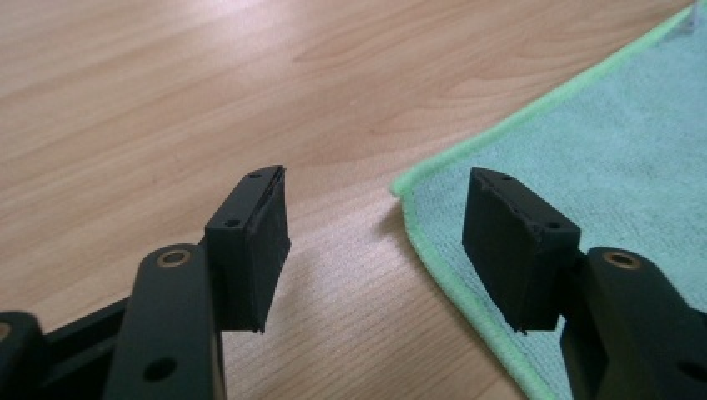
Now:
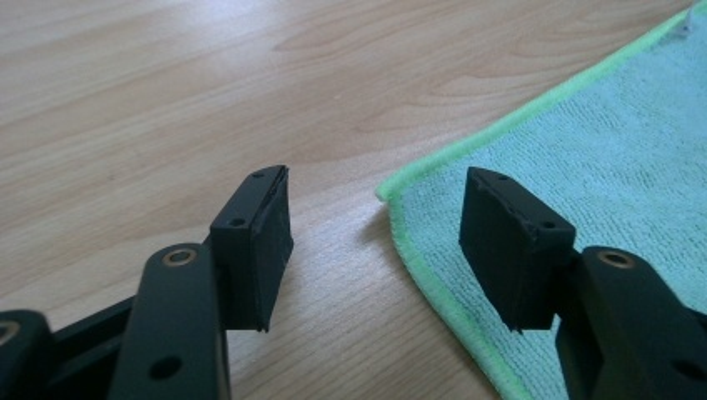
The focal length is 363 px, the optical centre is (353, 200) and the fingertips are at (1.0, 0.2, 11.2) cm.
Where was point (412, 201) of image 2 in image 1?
[423, 196]
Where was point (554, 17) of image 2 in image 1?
[560, 18]
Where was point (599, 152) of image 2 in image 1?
[602, 146]
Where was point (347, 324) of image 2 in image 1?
[366, 308]
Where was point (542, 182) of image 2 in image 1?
[547, 176]
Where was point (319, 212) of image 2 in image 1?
[338, 208]
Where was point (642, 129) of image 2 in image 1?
[646, 123]
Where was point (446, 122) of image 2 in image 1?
[455, 123]
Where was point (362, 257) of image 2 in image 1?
[379, 248]
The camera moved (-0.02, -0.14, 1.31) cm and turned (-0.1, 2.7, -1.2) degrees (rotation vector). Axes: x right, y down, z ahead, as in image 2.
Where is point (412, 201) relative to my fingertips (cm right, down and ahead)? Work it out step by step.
Same point in image 1: (423, 196)
Lens distortion: small
Corrected for the turn = (423, 196) rotated by (0.1, -2.7, 1.2) degrees = (405, 197)
Parallax in x = 405 - 412 = -7 px, too small to triangulate
Depth by eye: about 12.5 cm
Right of the camera = (x - centre x) * depth / focal length = (412 - 353) * 12.5 / 363 = 2.0 cm
Down from the camera = (y - centre y) * depth / focal length = (201 - 200) * 12.5 / 363 = 0.0 cm
Offset = (right, down, depth) - fingertips = (2.0, 0.0, 12.5) - (1.0, 0.2, 11.2) = (1.0, -0.2, 1.3) cm
Would closing now pinch that exact spot? maybe
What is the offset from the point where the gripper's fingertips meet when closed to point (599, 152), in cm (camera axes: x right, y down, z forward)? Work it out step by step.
Same point in image 1: (602, 146)
Lens distortion: small
Corrected for the turn = (602, 146) rotated by (0.1, -2.7, 1.2) degrees = (579, 152)
Parallax in x = 579 - 599 = -20 px
Pixels from centre = 579 - 353 = 226 px
Depth = (focal length * move right - pixels from centre * move ahead) / parallax = (363 * (-0.02) - 226 * 1.31) / (-20) = (-7.26 - 296.06) / (-20) = -303.32 / (-20) = 15.2 cm
Right of the camera = (x - centre x) * depth / focal length = (599 - 353) * 15.2 / 363 = 10.3 cm
Down from the camera = (y - centre y) * depth / focal length = (152 - 200) * 15.2 / 363 = -2.0 cm
Offset = (right, down, depth) - fingertips = (10.3, -2.0, 15.2) - (1.0, 0.2, 11.2) = (9.3, -2.2, 4.0) cm
Would closing now pinch that exact spot? no
